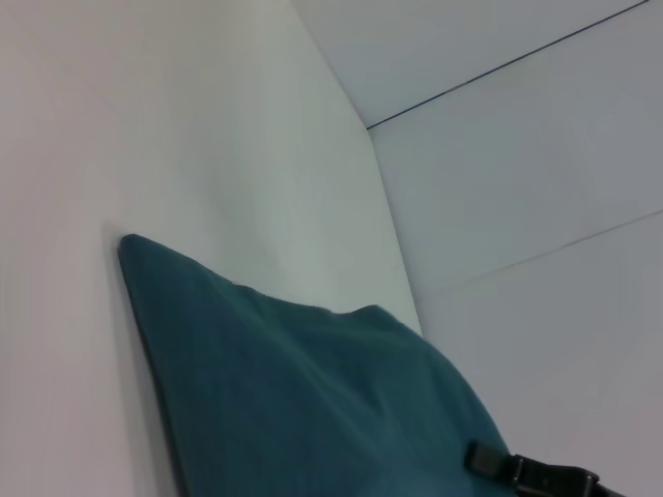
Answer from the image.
Estimate the camera's range to the surface at (378, 174). A rough figure will do.
That's 1131 mm.
Does the camera see the surface at (160, 85) at a greater distance than the surface at (277, 135)?
No.
Which is at less depth: the surface at (655, 29) or the surface at (205, 479)?
It's the surface at (205, 479).
Need depth of the surface at (645, 378) from the camera. A rough figure will do.
It's roughly 818 mm from the lens.
From this vantage point, how far off is the surface at (659, 105)? A rough figure will do.
Looks like 1009 mm.
